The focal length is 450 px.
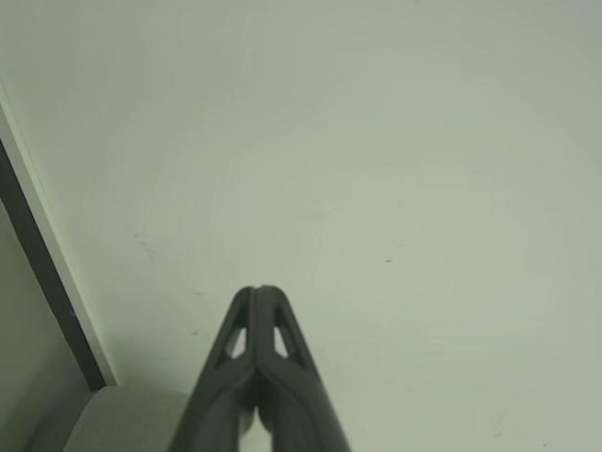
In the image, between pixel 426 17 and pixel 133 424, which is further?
pixel 133 424

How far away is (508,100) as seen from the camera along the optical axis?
0.61 metres

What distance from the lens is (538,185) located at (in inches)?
25.38

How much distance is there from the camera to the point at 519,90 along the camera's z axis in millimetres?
601

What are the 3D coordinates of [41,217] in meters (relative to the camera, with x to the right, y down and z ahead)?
(-0.396, -0.015, 0.651)

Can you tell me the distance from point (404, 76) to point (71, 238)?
53.0cm

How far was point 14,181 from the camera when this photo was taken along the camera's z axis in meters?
0.63

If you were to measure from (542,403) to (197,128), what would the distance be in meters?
0.71

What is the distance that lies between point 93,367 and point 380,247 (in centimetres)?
57.2

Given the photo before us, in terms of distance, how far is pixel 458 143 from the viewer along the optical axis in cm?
63.0

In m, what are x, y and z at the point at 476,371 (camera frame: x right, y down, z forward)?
(0.288, 0.241, 0.737)

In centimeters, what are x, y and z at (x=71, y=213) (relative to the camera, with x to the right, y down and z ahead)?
(-34.5, -2.1, 64.9)

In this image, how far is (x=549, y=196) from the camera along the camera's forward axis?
0.64 m

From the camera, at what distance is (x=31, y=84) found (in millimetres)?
568

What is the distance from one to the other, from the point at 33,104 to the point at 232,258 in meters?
0.35

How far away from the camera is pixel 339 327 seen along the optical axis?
75.7cm

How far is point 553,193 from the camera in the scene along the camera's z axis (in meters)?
0.64

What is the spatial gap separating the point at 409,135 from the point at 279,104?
175mm

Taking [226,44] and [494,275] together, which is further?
[494,275]

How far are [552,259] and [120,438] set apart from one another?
69.3 centimetres
